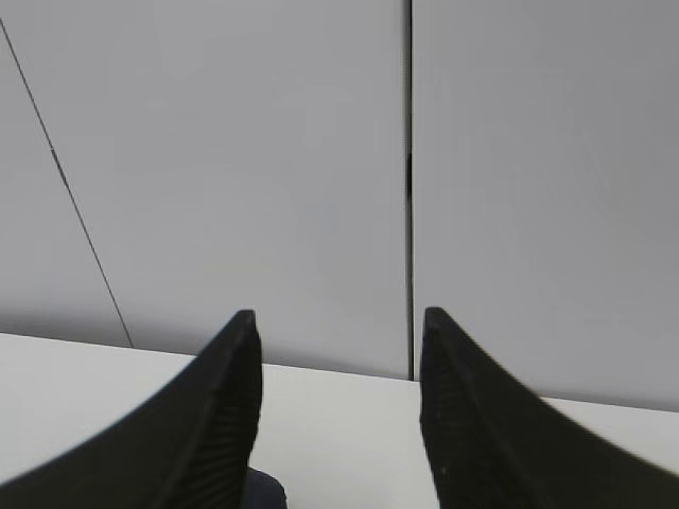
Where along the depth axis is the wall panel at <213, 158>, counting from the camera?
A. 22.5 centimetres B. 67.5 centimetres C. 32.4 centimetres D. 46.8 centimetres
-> D. 46.8 centimetres
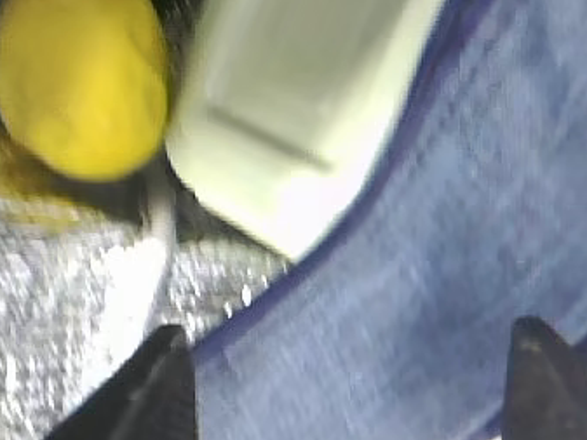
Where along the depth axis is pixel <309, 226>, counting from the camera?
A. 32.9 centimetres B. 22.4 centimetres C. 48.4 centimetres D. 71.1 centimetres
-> B. 22.4 centimetres
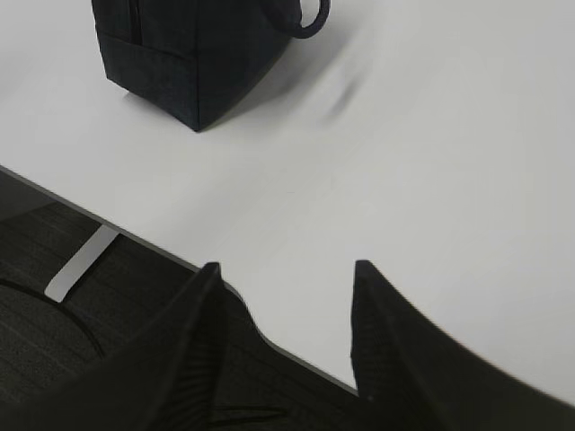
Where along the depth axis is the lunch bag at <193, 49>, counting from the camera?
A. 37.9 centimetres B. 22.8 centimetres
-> A. 37.9 centimetres
